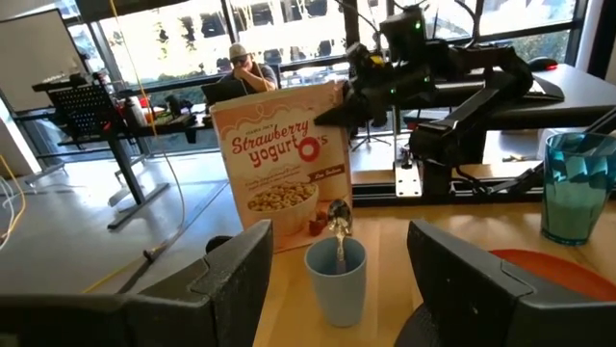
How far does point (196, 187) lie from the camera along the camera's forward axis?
2.990 m

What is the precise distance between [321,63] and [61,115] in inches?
88.34

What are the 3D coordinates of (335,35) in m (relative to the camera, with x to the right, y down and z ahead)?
(0.242, -1.397, 3.071)

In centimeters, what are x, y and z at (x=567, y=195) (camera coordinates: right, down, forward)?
(37.2, 2.7, 44.7)

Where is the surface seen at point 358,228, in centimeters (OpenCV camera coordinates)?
(9.1, 10.1, 60.0)

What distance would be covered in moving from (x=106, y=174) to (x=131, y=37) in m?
1.588

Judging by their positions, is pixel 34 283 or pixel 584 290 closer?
pixel 584 290

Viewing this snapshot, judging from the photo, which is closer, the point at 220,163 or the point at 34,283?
the point at 34,283

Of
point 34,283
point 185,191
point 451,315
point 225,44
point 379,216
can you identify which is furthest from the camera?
point 225,44

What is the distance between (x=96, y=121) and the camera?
6.617 feet

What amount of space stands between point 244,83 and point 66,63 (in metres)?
2.278

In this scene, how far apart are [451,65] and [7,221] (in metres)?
4.090

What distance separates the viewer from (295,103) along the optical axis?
48.1cm

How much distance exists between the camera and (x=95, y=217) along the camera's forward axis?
2774mm

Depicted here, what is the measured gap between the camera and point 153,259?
2.058 meters

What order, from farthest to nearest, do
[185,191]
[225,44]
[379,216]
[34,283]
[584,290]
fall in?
1. [225,44]
2. [185,191]
3. [34,283]
4. [379,216]
5. [584,290]

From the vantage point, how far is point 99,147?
3796 mm

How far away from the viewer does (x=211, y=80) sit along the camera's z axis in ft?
11.308

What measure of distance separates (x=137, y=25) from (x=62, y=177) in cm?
208.0

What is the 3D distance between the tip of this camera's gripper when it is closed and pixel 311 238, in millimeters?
477

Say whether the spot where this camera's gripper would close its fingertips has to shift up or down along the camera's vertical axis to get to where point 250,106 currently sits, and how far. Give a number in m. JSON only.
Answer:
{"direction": "up", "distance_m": 0.124}

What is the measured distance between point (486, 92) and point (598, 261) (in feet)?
1.215

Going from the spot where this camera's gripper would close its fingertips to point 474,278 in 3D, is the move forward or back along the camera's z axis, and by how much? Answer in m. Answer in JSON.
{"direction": "back", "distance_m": 0.040}

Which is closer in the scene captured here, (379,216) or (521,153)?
(379,216)

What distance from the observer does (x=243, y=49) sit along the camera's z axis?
239.3cm

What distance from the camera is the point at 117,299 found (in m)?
0.036

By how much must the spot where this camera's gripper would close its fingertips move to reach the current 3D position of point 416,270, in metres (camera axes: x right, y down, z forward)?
(0.023, 0.011, -0.011)
